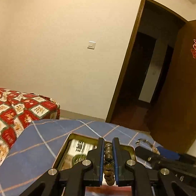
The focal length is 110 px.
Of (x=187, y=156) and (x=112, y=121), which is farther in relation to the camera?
(x=112, y=121)

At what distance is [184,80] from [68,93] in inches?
61.39

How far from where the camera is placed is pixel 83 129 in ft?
1.292

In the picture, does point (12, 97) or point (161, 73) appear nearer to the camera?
point (12, 97)

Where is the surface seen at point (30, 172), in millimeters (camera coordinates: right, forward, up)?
(-162, 178, -162)

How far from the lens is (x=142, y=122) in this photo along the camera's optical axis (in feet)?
6.607

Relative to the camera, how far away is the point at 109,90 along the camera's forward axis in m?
1.447

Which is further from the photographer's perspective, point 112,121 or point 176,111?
point 112,121

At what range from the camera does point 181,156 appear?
0.138 m

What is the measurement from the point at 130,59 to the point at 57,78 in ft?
6.971

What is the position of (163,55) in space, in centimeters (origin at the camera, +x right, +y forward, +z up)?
(189.8, 270.4, 132.9)

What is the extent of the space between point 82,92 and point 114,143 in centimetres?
137.7

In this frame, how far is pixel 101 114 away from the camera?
1.563m

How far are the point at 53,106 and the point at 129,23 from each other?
4.378ft

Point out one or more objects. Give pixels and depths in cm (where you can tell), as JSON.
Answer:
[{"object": "open pink tin", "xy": [65, 150]}, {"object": "open wooden door", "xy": [192, 89], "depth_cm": 94.2}, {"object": "dark wooden bead bracelet", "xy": [108, 166]}]

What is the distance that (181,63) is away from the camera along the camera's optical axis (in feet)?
3.967

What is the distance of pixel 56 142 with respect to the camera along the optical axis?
30.3cm

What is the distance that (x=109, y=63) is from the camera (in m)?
1.338
